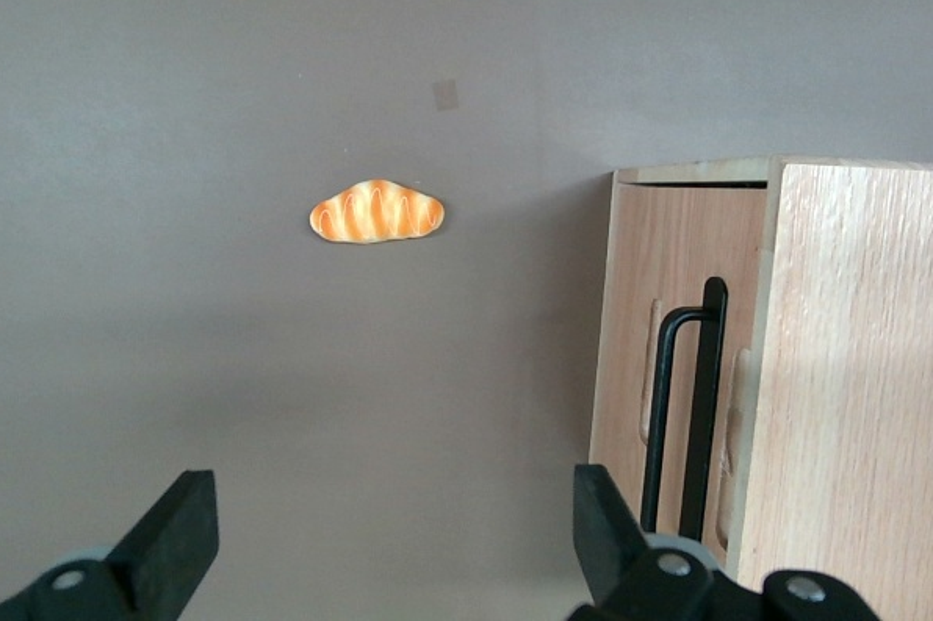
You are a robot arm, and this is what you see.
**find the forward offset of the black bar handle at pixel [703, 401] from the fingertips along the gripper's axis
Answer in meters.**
0.220 m

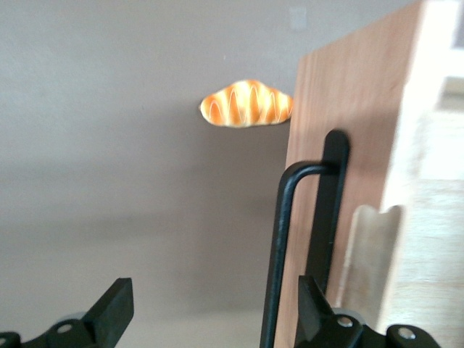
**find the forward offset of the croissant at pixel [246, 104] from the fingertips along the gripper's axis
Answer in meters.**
0.236 m

